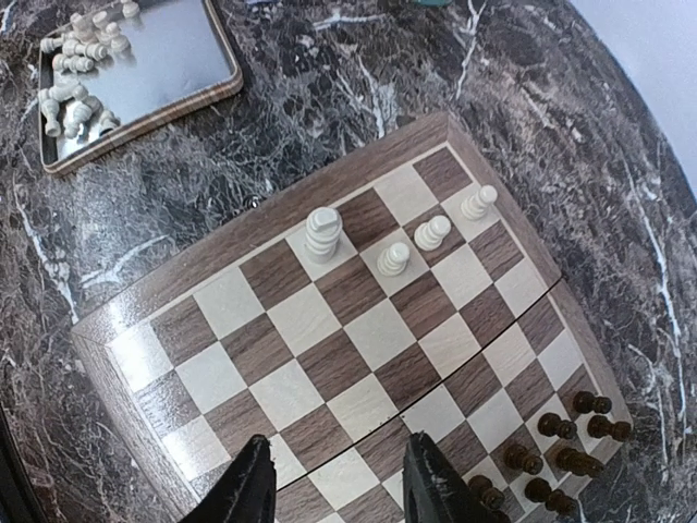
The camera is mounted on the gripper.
The camera depth at point (172, 143) is twenty-four centimetres.
In this image, the depth of point (504, 463) is roughly nineteen centimetres.
The estimated depth of point (16, 245) from the camera is twenty-one centimetres.
Along the camera's viewing axis, point (396, 307) is twenty-one centimetres out.
The direct distance between point (396, 307) and point (172, 143) works out to nineteen centimetres.
The distance between the lens and point (274, 422) is nineteen centimetres.
